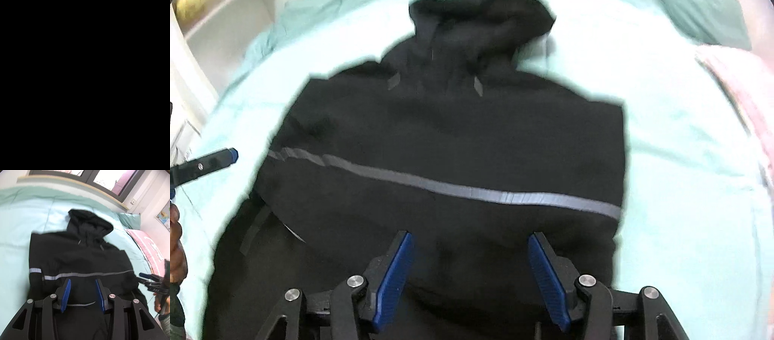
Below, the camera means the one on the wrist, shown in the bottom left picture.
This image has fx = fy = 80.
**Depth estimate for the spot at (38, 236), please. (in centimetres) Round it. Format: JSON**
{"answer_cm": 24}

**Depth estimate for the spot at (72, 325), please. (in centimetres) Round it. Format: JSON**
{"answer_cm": 14}

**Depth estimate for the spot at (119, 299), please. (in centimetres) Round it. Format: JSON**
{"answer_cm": 7}

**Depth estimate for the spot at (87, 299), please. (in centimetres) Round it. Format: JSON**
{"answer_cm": 21}

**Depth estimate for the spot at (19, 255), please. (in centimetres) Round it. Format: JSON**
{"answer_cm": 20}

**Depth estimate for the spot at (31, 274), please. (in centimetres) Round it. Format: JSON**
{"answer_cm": 17}

